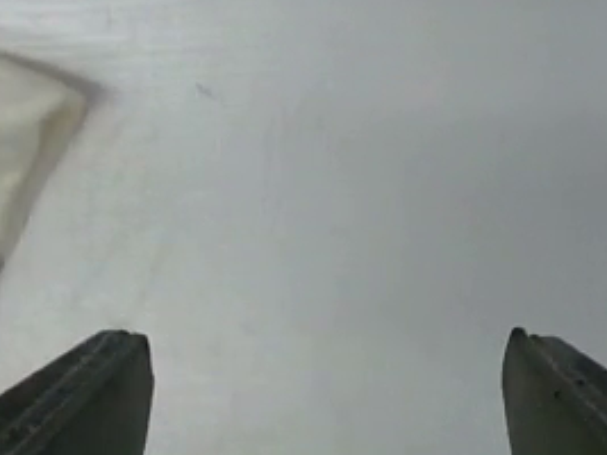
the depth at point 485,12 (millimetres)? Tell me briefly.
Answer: 332 millimeters from the camera.
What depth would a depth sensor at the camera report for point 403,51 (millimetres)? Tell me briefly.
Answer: The camera is 336 millimeters from point 403,51.
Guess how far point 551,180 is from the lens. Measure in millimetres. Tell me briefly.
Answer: It's about 347 millimeters away.
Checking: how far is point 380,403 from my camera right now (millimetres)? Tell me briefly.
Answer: 372 millimeters from the camera.
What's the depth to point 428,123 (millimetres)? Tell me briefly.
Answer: 343 millimeters from the camera.
